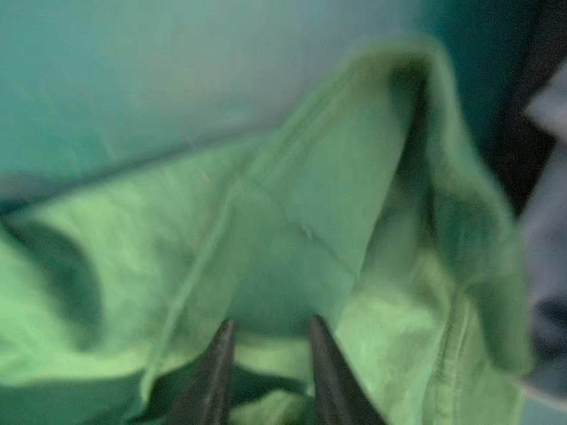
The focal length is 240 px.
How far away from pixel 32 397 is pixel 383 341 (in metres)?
0.150

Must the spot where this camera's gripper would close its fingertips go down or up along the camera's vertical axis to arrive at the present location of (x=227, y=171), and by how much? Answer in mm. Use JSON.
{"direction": "up", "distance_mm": 61}

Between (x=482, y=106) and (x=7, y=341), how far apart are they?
0.213 metres

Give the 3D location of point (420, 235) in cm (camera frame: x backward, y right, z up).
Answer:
(-11.1, 6.0, -0.9)

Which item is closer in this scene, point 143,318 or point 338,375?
point 338,375

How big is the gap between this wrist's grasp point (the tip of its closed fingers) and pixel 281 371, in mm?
17

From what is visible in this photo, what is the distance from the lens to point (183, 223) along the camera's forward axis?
0.092m

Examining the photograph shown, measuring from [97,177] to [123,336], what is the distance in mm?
58

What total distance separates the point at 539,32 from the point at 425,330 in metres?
0.132

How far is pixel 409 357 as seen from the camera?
0.124 m

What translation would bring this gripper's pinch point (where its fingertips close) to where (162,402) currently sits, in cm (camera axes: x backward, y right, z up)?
(-0.1, -4.1, -2.8)

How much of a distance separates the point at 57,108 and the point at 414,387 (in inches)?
7.67

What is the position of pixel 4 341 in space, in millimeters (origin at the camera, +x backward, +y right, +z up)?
(-83, -104, -45)

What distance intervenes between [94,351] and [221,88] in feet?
0.341

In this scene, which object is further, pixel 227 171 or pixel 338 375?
pixel 227 171

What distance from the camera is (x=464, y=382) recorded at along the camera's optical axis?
0.431 feet

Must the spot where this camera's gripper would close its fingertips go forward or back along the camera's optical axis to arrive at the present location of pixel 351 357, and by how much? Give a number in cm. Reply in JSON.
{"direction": "forward", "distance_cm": 2.1}

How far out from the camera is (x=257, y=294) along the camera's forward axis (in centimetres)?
9.4

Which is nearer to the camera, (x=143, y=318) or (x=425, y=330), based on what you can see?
(x=143, y=318)

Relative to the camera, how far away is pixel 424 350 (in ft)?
0.411

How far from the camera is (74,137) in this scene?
8.2cm

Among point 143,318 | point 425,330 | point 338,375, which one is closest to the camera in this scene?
point 338,375

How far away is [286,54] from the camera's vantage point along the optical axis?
91 millimetres

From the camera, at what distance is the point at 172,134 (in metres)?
0.088

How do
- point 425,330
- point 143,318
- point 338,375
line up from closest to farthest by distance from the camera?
point 338,375, point 143,318, point 425,330

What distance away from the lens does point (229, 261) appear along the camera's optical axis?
3.64 inches

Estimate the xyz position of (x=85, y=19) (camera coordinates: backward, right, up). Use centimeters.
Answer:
(-7.5, -7.1, 6.4)
